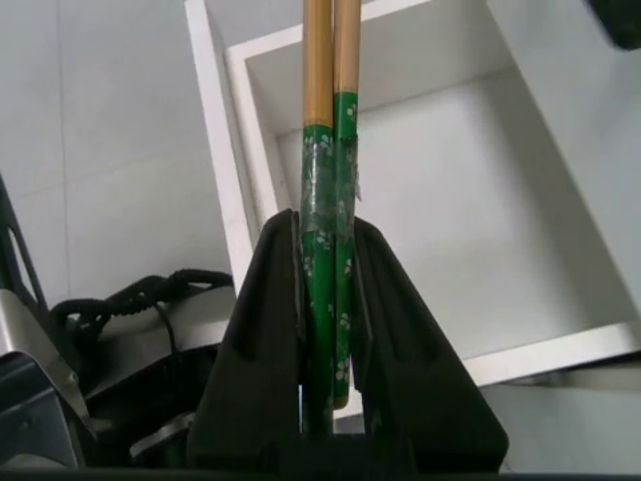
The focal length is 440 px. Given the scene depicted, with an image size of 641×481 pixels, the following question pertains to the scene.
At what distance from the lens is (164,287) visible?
25.63 inches

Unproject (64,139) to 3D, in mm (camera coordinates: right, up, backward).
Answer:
(-625, 247, -1011)

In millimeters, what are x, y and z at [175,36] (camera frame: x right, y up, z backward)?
(-354, 497, -1029)

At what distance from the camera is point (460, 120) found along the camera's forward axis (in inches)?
17.92

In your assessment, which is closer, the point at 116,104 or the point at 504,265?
the point at 504,265

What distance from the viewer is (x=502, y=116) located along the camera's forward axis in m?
0.45

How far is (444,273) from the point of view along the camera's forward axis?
0.42m

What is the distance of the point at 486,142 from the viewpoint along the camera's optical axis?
17.52 inches

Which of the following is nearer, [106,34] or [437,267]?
[437,267]

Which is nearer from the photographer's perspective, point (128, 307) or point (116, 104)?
point (128, 307)

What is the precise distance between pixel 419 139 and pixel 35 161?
980 mm

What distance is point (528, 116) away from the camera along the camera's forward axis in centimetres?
45.1

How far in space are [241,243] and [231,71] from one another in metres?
0.18

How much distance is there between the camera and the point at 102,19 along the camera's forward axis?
108.5 centimetres

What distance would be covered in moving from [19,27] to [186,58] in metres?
0.55

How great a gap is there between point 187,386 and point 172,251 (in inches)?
13.62

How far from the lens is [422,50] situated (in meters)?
0.41
